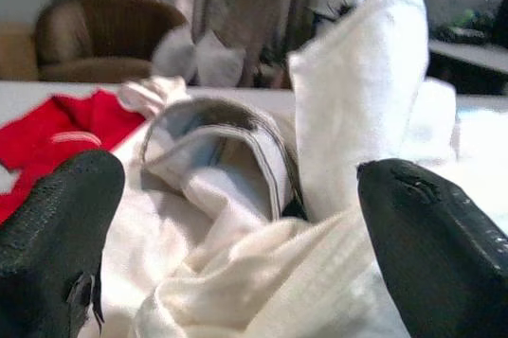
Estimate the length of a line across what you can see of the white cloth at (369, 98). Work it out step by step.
Real span ≈ 5.8 cm
Edge pixels: (296, 106), (415, 94)
Span in the image = √((415 - 296)² + (106 - 94)²) = 120 px
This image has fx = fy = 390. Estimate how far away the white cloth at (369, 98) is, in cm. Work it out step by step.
Depth = focal length × real span / span in the image = 390 × 5.8 / 120 = 18.9 cm
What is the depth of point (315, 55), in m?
0.209
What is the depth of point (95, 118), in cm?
38.1
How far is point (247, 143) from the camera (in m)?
0.180
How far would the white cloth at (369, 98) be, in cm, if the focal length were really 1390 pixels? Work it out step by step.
Depth = focal length × real span / span in the image = 1390 × 5.8 / 120 = 67.2 cm
